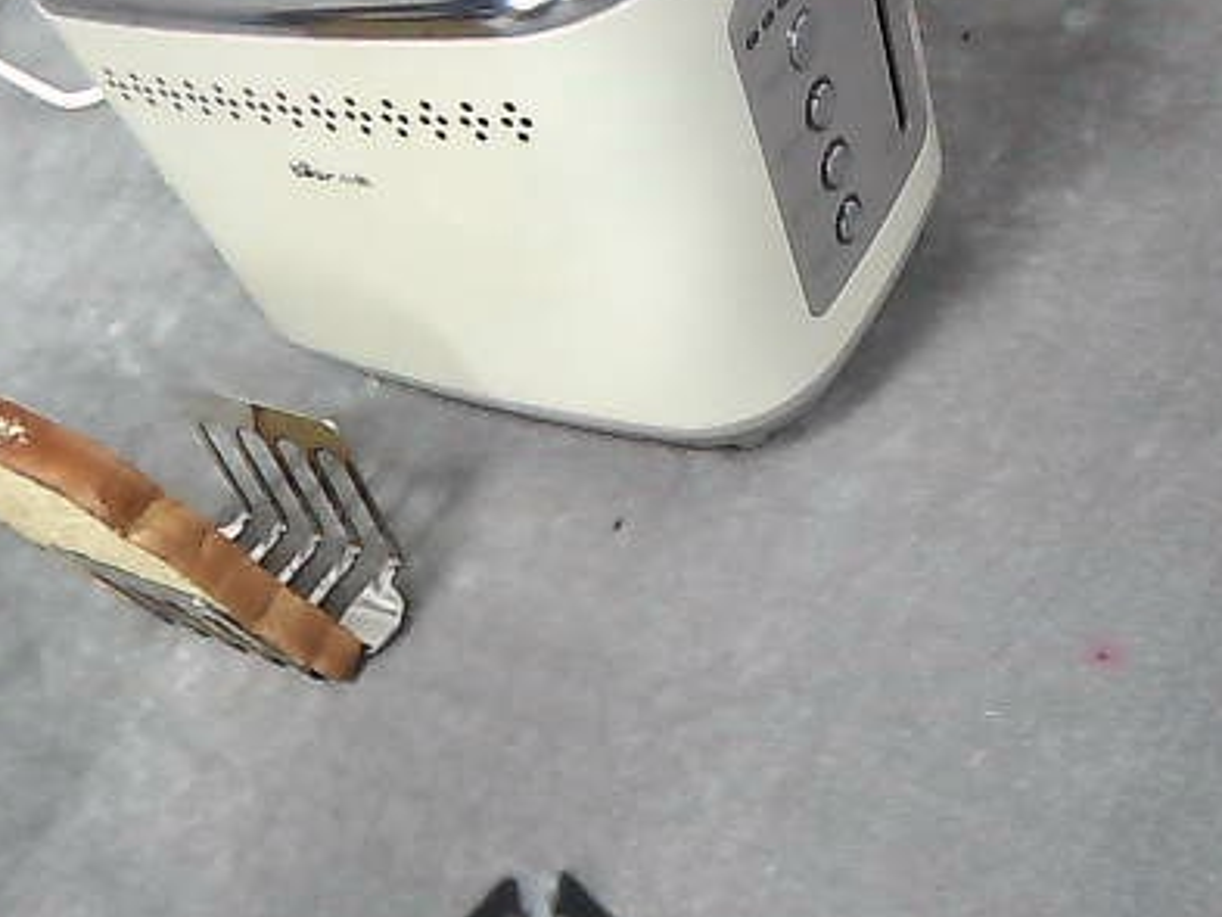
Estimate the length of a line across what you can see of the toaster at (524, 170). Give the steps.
Real size ≈ 25.4 cm
Endpoints: (160, 170), (937, 170)
Size in pixels = 937 − 160 = 777 px
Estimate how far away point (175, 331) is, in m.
0.613
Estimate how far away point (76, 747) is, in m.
0.501
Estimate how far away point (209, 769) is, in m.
0.474
